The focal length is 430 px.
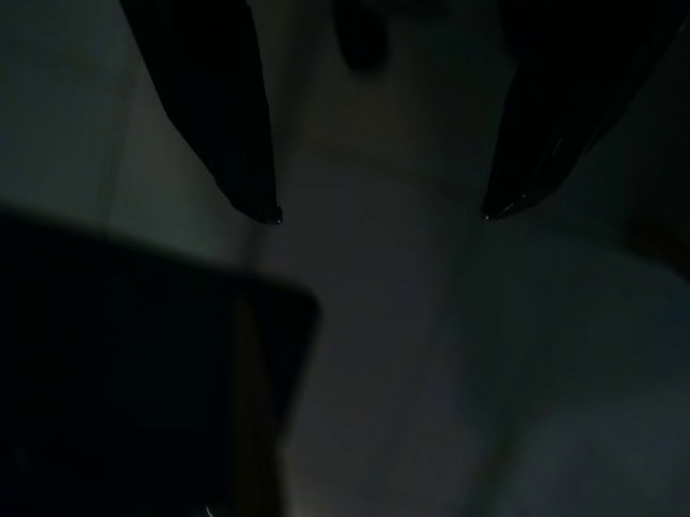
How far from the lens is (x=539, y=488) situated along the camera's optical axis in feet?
2.951

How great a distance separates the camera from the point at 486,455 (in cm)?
86.5

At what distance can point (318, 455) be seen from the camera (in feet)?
2.753

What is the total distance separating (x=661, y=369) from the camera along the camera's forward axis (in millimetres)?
849

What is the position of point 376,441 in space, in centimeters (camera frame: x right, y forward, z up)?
(6.2, 83.9, -34.7)

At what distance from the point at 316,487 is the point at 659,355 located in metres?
0.733

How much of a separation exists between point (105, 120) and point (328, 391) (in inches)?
23.34

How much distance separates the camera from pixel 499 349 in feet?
2.660

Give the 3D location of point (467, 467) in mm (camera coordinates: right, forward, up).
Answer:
(250, 870, -416)

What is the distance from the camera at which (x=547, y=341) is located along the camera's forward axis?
81.5cm

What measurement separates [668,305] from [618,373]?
162mm

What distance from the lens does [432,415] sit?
83.3 cm

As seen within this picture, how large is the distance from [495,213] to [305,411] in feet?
2.549

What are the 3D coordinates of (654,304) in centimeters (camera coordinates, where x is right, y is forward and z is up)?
(59.7, 81.6, -7.6)

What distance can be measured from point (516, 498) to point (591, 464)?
17.1 cm

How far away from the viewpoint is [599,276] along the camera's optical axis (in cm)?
80.0

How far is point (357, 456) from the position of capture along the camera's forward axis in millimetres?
847

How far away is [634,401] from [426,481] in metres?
0.454
